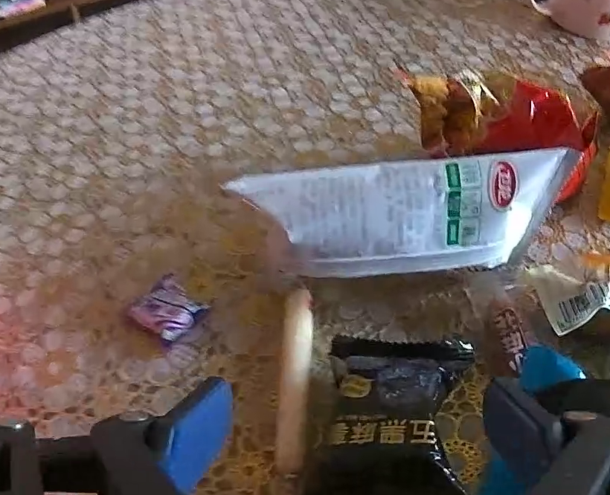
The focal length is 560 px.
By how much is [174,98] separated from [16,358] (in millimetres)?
207

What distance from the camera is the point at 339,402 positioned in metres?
0.18

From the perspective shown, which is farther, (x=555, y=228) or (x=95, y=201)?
(x=95, y=201)

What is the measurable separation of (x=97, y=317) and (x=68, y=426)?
0.06m

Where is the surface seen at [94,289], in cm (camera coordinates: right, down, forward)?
(-10.2, 2.0, 25.7)

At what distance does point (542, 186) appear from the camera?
0.658 ft

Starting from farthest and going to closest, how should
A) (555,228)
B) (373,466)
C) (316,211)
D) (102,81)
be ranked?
(102,81), (555,228), (316,211), (373,466)

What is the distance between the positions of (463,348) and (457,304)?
39 millimetres

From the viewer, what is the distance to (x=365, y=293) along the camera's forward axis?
0.25 m

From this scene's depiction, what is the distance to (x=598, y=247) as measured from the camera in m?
0.26

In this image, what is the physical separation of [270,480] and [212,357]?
6.0 centimetres

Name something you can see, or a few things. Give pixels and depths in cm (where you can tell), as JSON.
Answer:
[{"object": "red packet", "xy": [528, 117], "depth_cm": 21.7}, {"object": "black packet", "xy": [387, 429], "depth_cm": 17.0}, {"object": "purple candy", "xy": [167, 310], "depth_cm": 23.3}, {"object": "beige stick", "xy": [294, 377], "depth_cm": 21.1}, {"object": "lace-covered table", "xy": [216, 94]}, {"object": "white bag", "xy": [402, 213], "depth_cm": 19.7}]

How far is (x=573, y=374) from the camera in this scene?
17.9 centimetres

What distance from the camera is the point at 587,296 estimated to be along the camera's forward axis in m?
0.20

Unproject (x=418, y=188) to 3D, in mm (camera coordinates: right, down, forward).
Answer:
(40, -21, 196)

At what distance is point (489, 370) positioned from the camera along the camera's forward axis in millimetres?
213

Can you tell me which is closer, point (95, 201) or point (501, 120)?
point (501, 120)

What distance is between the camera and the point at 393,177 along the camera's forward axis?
19.9cm
